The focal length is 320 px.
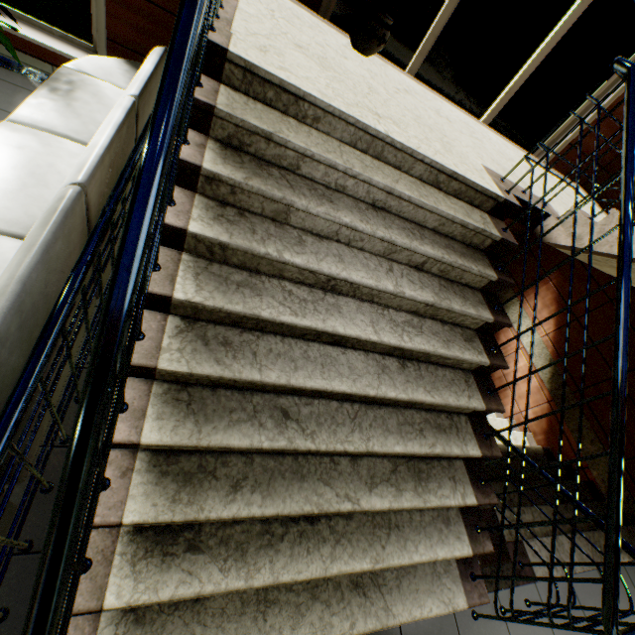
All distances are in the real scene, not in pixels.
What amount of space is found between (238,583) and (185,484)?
568 millimetres

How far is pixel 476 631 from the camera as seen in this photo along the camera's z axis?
2309 mm

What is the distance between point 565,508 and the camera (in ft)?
12.1

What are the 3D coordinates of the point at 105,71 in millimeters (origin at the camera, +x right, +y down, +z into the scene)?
(-2019, -2340, 3025)

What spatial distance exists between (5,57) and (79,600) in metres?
5.10

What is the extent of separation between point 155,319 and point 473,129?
163 inches

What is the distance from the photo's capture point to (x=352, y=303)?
209cm

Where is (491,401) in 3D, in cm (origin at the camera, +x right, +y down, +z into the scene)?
(135, 65, 246)

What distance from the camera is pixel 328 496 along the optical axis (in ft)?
6.06

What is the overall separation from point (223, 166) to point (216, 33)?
77cm

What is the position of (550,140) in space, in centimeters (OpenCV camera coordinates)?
(358, -273, 489)

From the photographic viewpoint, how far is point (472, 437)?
240 centimetres

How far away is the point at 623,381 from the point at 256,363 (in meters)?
2.06

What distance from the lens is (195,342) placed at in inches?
64.1

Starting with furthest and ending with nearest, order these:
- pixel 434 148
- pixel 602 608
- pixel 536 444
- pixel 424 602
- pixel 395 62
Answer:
pixel 536 444 > pixel 395 62 > pixel 434 148 > pixel 424 602 > pixel 602 608

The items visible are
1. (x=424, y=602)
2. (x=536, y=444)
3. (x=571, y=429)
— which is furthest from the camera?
(x=536, y=444)

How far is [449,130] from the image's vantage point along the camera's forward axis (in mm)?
3131

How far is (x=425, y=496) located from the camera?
7.00 ft

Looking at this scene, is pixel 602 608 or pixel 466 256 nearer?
pixel 602 608

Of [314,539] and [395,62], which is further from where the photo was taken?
[395,62]

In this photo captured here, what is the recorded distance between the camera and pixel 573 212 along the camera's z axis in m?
2.21

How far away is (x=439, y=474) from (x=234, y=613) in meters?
1.51
